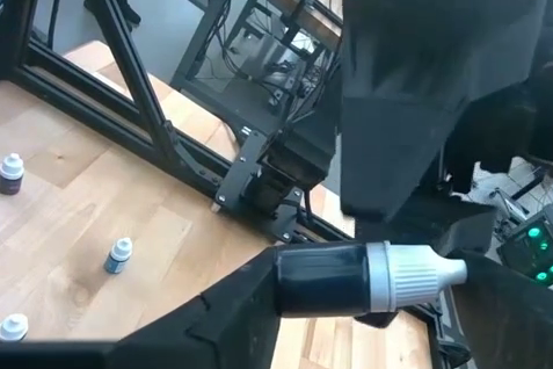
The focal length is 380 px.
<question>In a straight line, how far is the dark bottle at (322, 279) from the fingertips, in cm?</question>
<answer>I'd put it at 1.9 cm.</answer>
